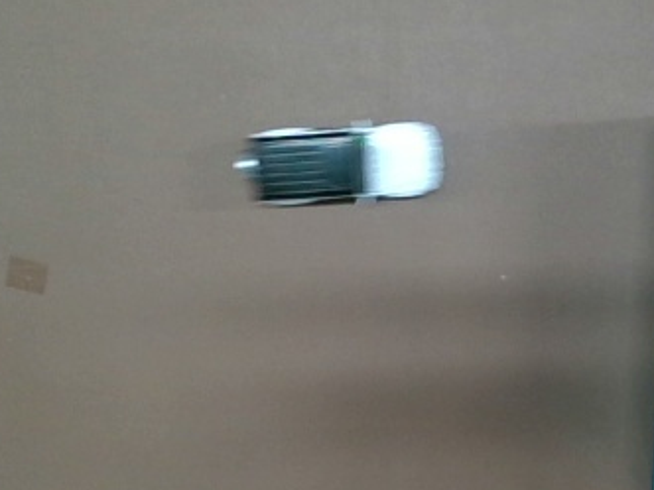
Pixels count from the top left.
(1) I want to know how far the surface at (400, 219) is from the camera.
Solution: 56.0 cm from the camera.
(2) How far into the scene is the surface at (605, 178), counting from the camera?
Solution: Looks like 53.5 cm.
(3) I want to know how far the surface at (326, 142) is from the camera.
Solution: I'd say 54.1 cm.
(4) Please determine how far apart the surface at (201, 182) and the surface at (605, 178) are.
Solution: Just about 29.5 cm.
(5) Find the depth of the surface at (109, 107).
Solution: It's about 58.0 cm away.
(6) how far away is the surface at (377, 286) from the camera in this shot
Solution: The camera is 56.9 cm from the surface at (377, 286).
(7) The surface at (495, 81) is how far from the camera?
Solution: Estimated at 53.9 cm.
